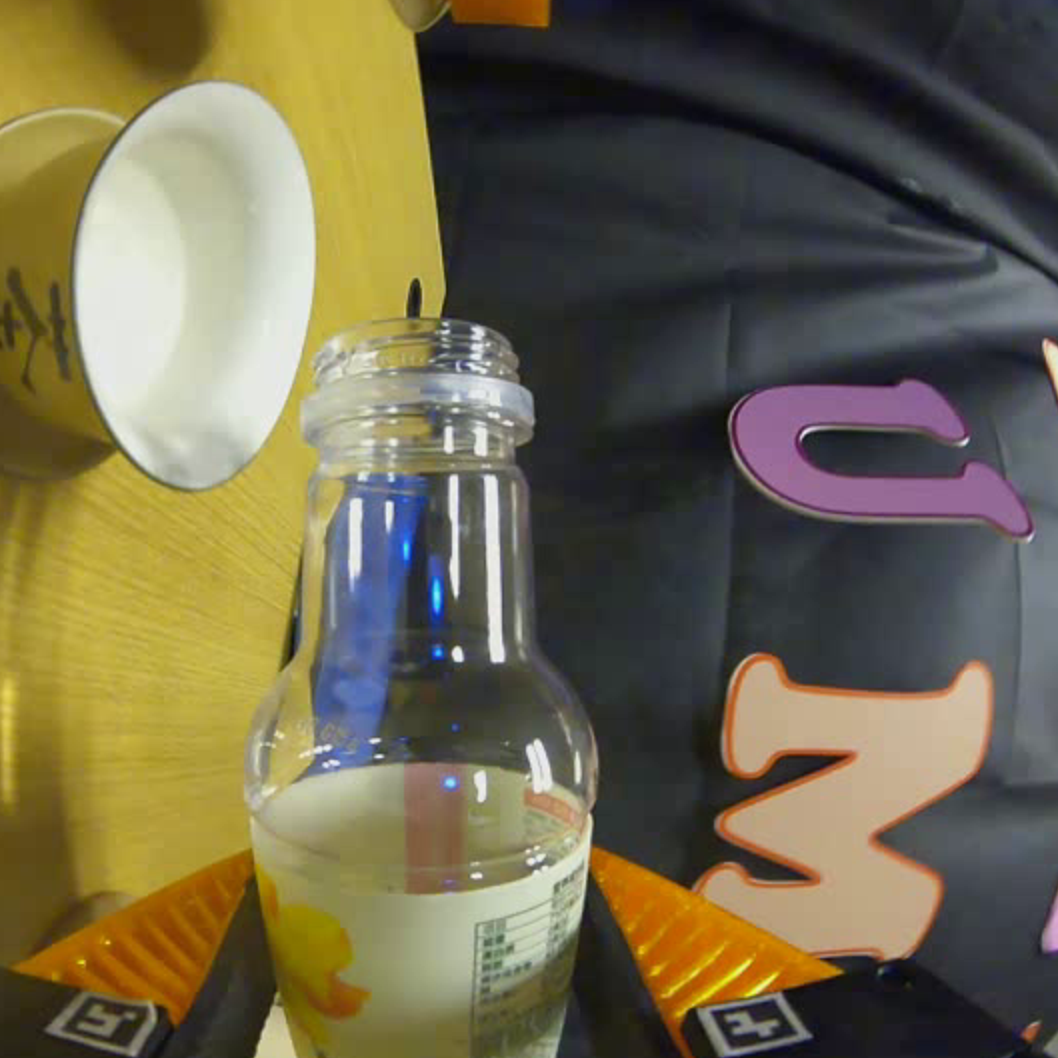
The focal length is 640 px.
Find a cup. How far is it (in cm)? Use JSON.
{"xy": [59, 297], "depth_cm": 8.8}
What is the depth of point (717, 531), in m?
0.575
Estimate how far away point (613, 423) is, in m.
0.630
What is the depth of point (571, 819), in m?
0.097
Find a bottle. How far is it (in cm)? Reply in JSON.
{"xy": [423, 743], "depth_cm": 9.2}
